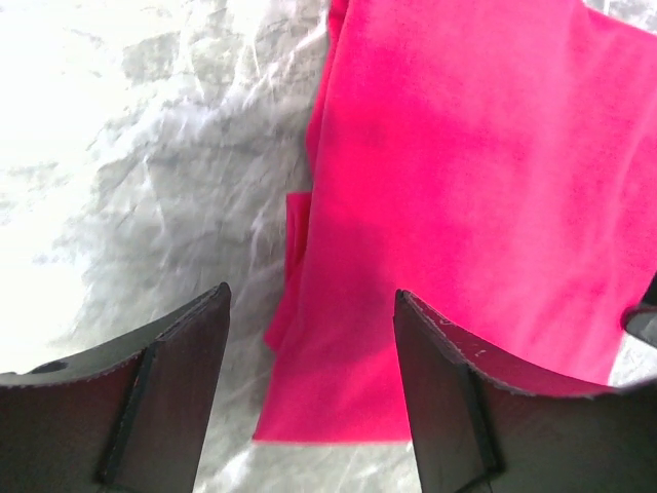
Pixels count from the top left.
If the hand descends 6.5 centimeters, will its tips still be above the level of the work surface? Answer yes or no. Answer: no
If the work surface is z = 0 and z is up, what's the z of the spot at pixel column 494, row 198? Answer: about 3 centimeters
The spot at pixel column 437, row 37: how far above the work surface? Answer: about 3 centimeters
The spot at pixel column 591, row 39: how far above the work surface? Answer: about 3 centimeters
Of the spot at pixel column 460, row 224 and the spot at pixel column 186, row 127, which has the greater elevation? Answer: the spot at pixel column 460, row 224
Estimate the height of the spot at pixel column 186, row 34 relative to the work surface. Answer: about 0 centimeters
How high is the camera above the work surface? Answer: about 16 centimeters
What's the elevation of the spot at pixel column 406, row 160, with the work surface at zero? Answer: about 3 centimeters
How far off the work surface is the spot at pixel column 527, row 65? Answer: about 3 centimeters
